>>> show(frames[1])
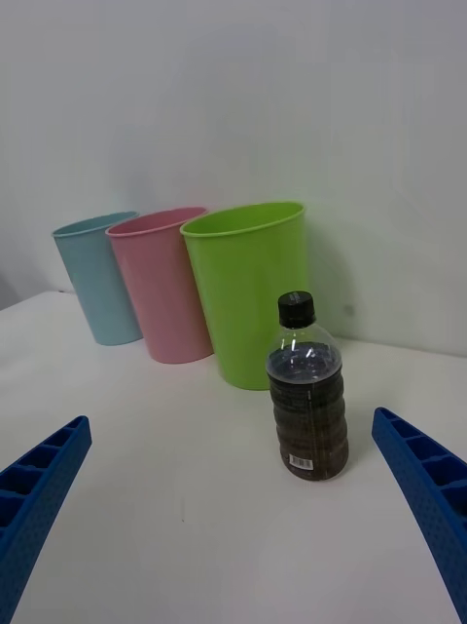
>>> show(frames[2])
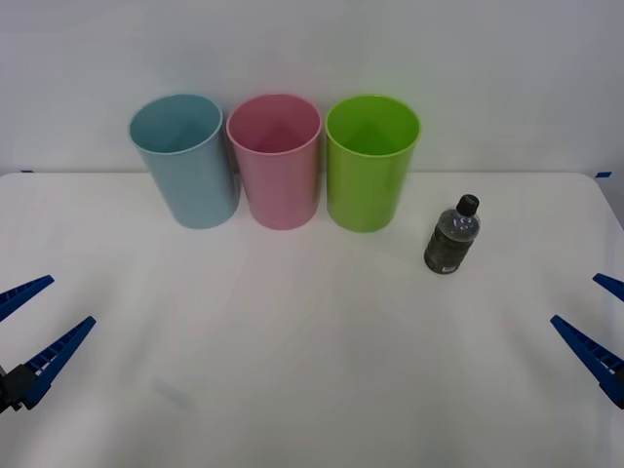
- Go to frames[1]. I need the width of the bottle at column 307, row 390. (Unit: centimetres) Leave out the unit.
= 6.5
